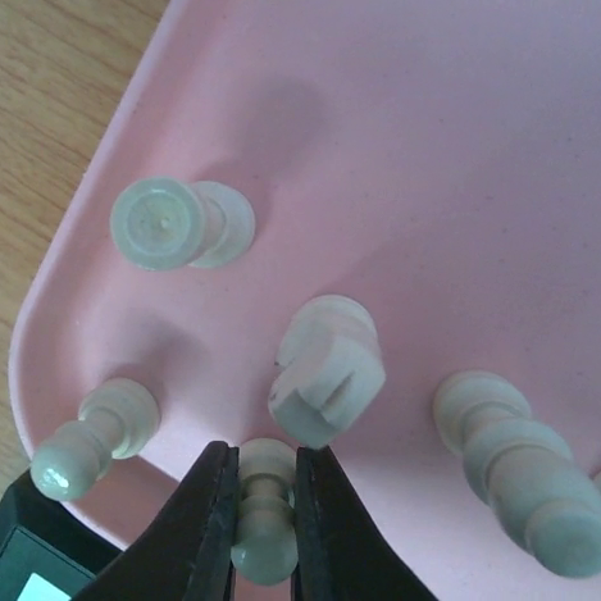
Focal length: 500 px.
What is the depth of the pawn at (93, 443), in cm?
9.7
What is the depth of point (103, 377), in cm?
10.8
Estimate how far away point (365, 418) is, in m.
0.100
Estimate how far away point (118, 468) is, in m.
0.106
